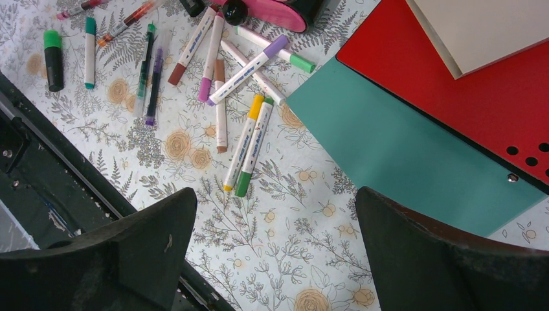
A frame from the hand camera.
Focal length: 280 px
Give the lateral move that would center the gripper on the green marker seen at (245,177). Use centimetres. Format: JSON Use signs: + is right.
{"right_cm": -3.7}
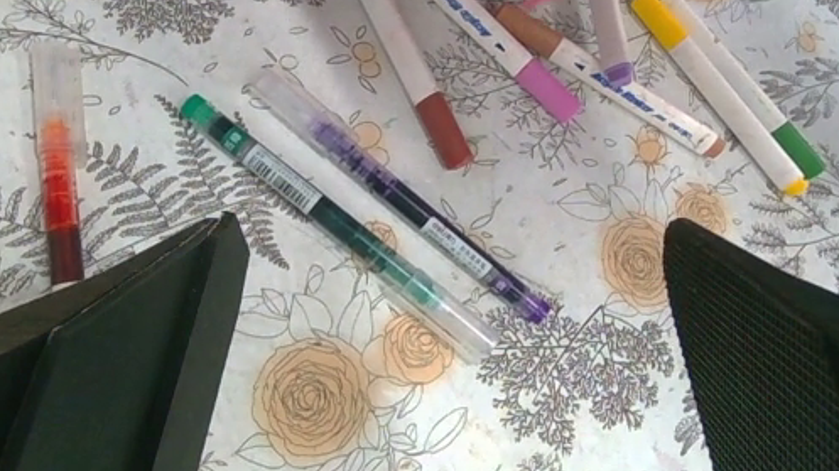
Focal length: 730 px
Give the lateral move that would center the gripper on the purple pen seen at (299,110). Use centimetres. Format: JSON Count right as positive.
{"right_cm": -5.8}
